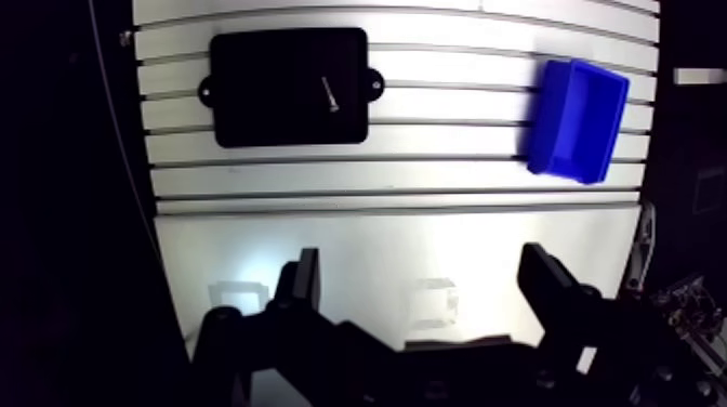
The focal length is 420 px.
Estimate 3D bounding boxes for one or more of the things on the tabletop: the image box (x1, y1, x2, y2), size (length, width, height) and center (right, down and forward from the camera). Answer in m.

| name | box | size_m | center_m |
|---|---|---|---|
| blue plastic bin | [527, 61, 629, 184] | [0.169, 0.114, 0.074] | [0.299, -0.118, 0.518] |

